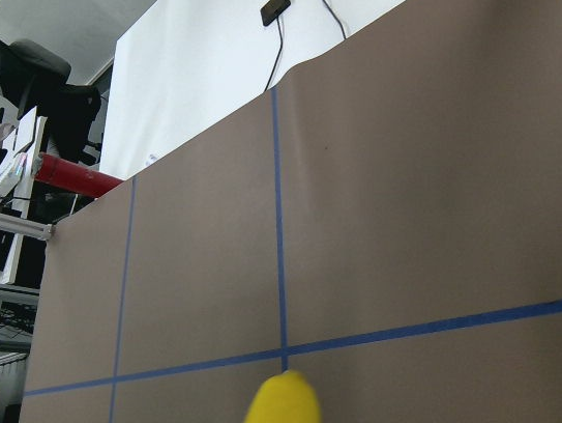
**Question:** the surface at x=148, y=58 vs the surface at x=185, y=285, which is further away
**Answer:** Ranking the surface at x=148, y=58 and the surface at x=185, y=285 by depth, the farther comes out as the surface at x=148, y=58.

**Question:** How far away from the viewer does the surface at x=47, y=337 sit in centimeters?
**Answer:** The range from the camera to the surface at x=47, y=337 is 93.8 cm.

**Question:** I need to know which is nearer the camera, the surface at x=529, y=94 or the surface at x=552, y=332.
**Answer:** Of the surface at x=529, y=94 and the surface at x=552, y=332, the shallower in depth is the surface at x=552, y=332.

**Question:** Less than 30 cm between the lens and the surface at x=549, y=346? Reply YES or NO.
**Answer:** NO

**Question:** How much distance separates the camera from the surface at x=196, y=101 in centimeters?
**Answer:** The distance between the lens and the surface at x=196, y=101 is 104.6 cm.

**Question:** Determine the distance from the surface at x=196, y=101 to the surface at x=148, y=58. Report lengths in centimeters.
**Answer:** Taking depth into account, the surface at x=196, y=101 and the surface at x=148, y=58 are 31.3 cm apart.

